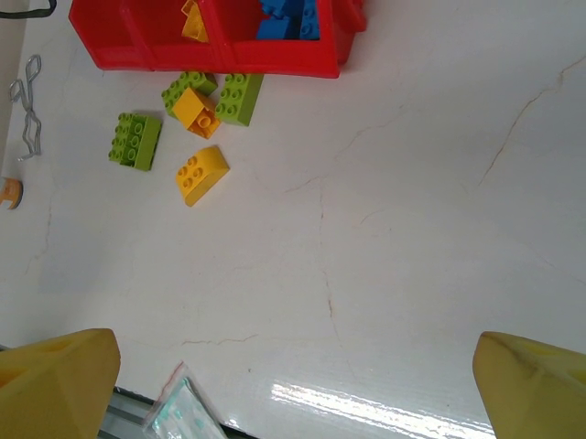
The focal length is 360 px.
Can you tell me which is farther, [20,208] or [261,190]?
[20,208]

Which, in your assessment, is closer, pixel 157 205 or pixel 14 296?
pixel 157 205

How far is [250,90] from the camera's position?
35.5cm

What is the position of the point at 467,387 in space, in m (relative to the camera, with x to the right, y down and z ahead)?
(0.117, 0.111, 0.236)

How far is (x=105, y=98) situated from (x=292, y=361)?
449 millimetres

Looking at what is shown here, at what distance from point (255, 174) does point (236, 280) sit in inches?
4.11

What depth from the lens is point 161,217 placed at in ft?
1.360

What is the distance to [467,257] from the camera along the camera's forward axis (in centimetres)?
24.7

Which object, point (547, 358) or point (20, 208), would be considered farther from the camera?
point (20, 208)

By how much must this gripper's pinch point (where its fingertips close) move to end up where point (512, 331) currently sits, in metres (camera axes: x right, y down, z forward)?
(0.140, 0.038, 0.134)

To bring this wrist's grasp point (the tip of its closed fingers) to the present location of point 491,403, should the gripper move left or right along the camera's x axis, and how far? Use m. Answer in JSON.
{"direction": "right", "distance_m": 0.048}

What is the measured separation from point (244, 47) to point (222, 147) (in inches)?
4.15

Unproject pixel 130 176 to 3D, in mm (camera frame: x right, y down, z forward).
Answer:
(-205, -54, 456)

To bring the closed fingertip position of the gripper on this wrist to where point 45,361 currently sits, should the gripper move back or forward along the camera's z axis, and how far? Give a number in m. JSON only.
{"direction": "back", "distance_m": 0.022}

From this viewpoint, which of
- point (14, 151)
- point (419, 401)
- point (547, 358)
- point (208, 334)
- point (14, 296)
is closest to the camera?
point (547, 358)

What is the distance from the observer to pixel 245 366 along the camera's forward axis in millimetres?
328

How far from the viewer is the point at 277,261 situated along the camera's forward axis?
12.81 inches

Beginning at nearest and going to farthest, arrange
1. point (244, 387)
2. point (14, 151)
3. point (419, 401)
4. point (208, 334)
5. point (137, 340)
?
point (419, 401) < point (244, 387) < point (208, 334) < point (137, 340) < point (14, 151)

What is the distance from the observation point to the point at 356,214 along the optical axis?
293mm

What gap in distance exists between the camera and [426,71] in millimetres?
279

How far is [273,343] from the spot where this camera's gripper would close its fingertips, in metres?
0.236

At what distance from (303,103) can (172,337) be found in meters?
0.275

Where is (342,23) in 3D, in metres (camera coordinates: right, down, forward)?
(0.042, -0.160, 0.290)

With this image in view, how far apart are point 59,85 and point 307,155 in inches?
19.95

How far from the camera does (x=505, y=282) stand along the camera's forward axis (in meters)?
0.233

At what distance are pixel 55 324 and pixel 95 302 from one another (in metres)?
0.100

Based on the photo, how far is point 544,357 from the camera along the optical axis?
0.075m
